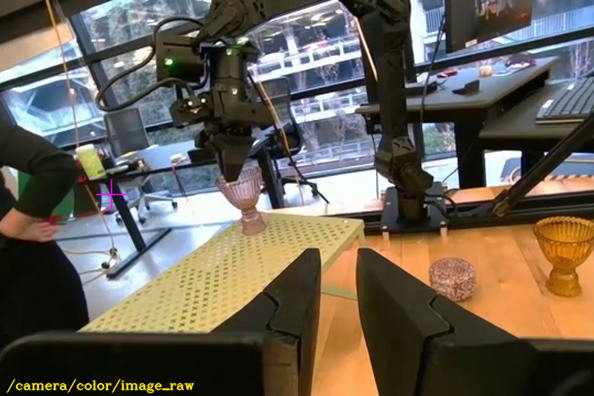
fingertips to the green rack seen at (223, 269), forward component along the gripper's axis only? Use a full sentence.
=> The fingertips would come level with the green rack seen at (223, 269) after a forward move of 30.7 centimetres.
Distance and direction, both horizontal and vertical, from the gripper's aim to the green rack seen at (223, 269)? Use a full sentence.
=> You point straight at the green rack seen at (223, 269) after moving 11.5 centimetres left and 18.6 centimetres down.
